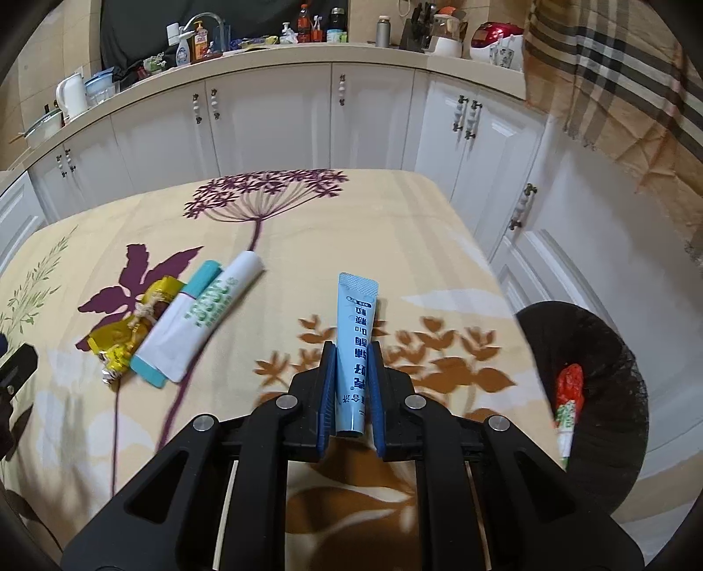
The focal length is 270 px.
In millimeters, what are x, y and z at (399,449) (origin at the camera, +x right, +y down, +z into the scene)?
(13, 46, 65)

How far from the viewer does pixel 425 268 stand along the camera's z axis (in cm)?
18.3

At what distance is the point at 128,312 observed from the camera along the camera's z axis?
0.482ft

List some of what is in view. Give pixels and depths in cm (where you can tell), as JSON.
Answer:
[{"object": "plaid cloth", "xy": [615, 88]}, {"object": "light blue tube", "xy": [357, 334], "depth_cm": 12.4}, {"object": "black mesh trash bin", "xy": [589, 395]}, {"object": "flowered tablecloth", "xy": [396, 246], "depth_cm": 19.7}, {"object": "red wrapper", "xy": [569, 387], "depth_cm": 26.4}, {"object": "crumpled yellow wrapper", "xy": [132, 330], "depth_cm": 11.9}]

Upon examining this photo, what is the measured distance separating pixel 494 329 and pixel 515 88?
0.56 meters

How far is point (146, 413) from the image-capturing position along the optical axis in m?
0.10

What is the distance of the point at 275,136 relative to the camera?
0.85 m

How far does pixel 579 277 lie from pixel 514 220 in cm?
19.9

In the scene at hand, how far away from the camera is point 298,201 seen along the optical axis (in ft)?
0.77

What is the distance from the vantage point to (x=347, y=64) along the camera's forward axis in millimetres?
686

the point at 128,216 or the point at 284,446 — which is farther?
the point at 128,216

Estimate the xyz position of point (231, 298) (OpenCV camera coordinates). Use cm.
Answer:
(-7.3, 0.9, 15.1)

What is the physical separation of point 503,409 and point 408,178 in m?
0.24

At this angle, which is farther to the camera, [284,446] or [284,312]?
[284,312]

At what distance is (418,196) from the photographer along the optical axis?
24.8 cm

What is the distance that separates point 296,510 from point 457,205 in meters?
0.84

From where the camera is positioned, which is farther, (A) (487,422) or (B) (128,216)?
(B) (128,216)

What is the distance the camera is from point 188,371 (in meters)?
0.12
